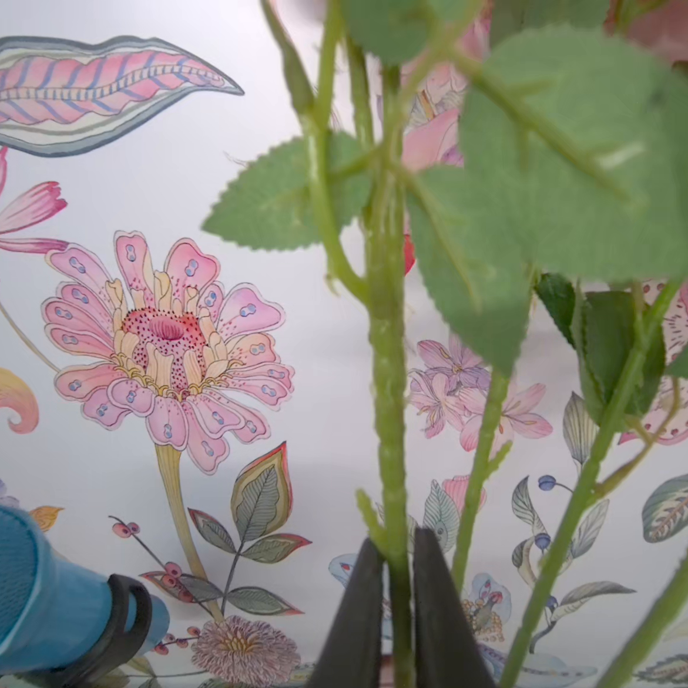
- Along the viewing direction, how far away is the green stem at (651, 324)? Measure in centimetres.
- 12.8 cm.
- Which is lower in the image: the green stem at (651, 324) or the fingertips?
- The fingertips.
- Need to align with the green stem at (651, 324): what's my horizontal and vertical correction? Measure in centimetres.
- 8.3 cm to the right / 3.4 cm up.
